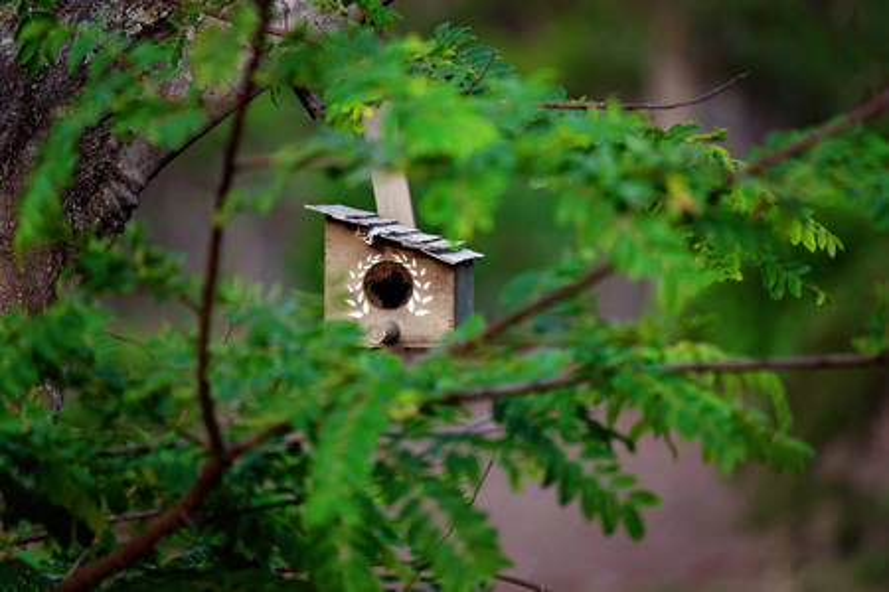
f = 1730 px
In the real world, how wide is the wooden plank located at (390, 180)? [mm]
about 30 mm
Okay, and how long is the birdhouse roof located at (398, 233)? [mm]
about 176 mm
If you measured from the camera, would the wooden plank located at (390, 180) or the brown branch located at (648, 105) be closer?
the brown branch
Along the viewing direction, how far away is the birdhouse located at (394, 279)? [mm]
about 1739 mm
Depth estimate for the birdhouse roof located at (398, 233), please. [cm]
about 168.7 cm
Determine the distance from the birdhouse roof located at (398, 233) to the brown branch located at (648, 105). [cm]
about 43.1 cm
